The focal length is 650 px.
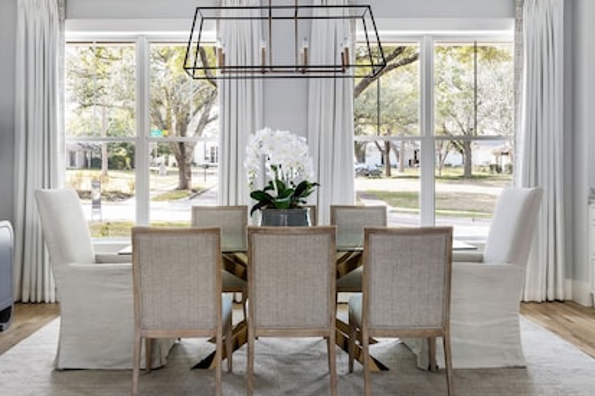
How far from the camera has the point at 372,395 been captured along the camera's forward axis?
3.21m

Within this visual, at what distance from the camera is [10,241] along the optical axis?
4.56 meters

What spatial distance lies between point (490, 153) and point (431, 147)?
20.7 inches

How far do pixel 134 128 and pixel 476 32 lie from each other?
10.1 feet

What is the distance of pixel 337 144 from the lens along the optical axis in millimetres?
5406

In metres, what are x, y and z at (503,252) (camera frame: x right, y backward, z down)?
(1.16, -3.69, 0.31)

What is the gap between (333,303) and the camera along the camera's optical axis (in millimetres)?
3038

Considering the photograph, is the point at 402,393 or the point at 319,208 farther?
the point at 319,208

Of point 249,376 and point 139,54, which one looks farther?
point 139,54

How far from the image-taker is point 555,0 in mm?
5442

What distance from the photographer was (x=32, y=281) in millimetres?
5463

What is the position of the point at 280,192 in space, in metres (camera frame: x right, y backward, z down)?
(-0.09, -3.50, -0.03)

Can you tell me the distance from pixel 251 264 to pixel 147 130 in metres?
3.02

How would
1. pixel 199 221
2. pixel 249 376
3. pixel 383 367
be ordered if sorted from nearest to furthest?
pixel 249 376, pixel 383 367, pixel 199 221

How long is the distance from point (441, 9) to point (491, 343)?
3092 mm

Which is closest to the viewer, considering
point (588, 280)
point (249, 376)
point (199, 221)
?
point (249, 376)

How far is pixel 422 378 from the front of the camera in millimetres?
3474

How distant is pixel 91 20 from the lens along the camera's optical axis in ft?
17.9

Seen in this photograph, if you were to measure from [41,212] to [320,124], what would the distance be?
2.60 m

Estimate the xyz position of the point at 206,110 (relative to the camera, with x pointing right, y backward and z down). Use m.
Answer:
(-0.80, -5.68, -0.78)

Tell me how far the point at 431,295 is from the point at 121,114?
11.8 feet

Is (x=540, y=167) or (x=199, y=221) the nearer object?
(x=199, y=221)

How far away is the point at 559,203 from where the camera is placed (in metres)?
5.43
